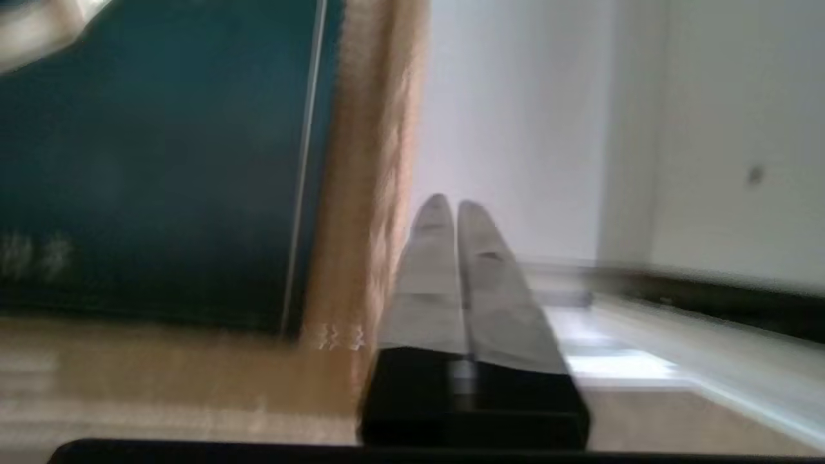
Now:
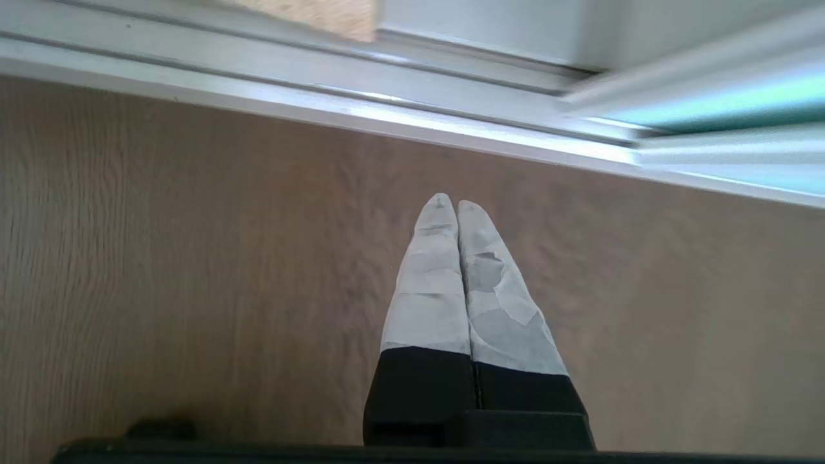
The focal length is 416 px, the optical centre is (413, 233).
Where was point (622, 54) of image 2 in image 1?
[661, 245]
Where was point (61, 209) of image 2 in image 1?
out of view
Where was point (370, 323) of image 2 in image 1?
out of view
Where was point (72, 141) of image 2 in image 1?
out of view
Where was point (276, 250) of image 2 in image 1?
out of view
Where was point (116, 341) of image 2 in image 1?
out of view
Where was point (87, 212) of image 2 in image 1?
out of view
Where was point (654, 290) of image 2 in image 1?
out of view
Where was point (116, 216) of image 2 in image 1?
out of view
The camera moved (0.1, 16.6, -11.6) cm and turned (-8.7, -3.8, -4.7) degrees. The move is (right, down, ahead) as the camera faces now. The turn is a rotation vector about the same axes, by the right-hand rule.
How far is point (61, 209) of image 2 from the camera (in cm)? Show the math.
Match in image 1: out of view, so can't triangulate
Depth by eye ≈ 48.8 cm
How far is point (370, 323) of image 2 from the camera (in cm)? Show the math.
Match in image 1: out of view, so can't triangulate
Depth by eye ≈ 55.0 cm
